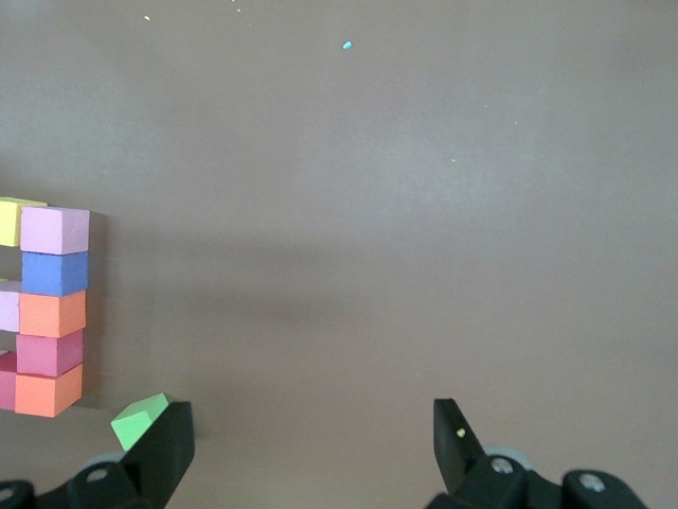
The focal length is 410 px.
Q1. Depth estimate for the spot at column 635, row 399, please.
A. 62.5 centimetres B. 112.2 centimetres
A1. A

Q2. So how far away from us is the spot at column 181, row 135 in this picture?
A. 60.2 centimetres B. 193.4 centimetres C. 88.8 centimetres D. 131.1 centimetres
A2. A

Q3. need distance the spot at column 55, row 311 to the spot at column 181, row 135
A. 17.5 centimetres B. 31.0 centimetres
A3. B

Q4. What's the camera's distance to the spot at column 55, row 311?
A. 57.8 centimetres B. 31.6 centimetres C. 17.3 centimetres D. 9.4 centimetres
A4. A

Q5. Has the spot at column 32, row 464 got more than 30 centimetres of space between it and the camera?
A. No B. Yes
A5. B

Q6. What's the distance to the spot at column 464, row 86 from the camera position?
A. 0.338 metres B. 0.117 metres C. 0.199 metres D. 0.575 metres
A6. D

